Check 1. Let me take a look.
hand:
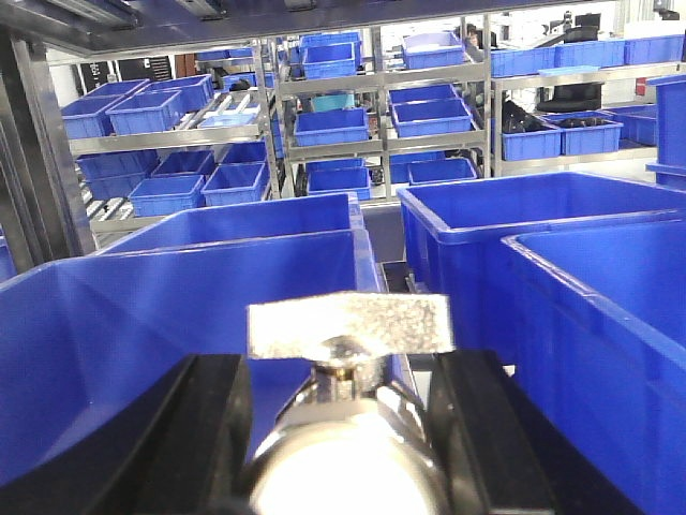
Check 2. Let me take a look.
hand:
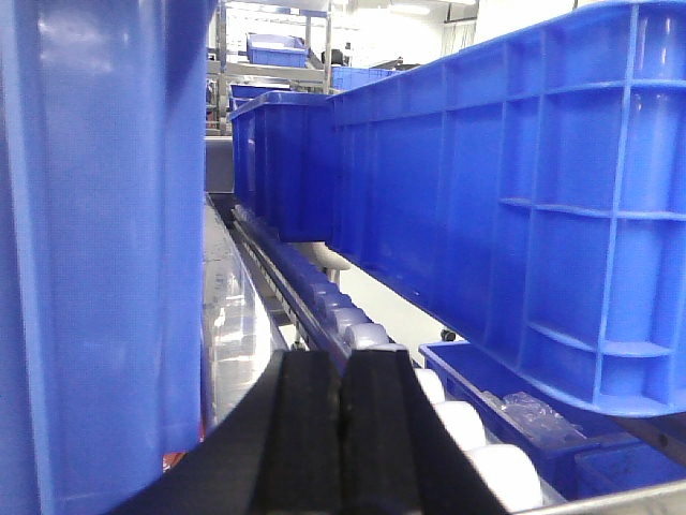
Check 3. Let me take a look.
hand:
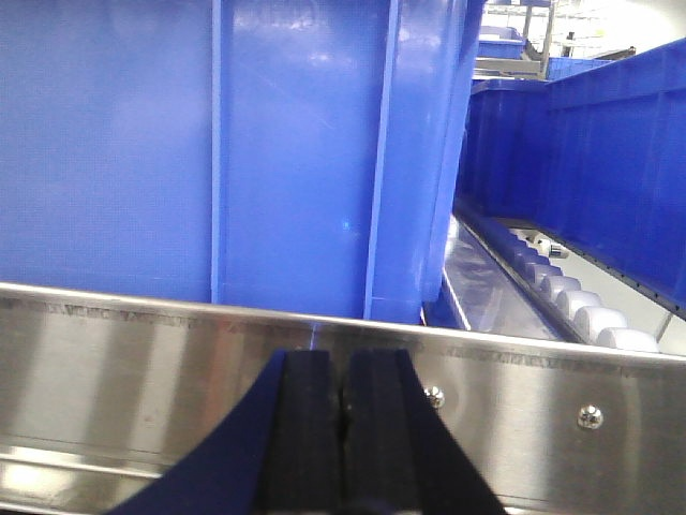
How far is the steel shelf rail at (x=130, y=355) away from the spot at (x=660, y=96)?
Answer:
around 371 mm
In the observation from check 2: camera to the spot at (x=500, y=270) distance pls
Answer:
around 283 mm
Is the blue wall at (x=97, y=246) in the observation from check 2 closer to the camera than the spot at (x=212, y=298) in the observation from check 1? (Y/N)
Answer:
Y
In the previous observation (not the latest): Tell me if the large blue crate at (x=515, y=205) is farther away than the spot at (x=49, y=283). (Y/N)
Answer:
Y
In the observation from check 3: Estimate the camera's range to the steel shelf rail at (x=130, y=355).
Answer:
around 231 mm
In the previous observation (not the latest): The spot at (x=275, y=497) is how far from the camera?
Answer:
around 68 mm
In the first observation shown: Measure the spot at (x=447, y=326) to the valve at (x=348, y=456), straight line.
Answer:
around 38 mm
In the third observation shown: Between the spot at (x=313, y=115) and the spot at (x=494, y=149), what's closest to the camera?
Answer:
the spot at (x=313, y=115)
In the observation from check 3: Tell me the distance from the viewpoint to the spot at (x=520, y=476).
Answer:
around 216 mm
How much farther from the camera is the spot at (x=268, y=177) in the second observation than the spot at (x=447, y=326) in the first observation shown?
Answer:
522 mm
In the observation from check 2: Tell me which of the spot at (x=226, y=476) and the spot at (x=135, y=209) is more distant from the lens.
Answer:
the spot at (x=135, y=209)
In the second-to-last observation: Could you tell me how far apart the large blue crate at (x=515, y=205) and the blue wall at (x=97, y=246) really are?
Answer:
around 213 mm
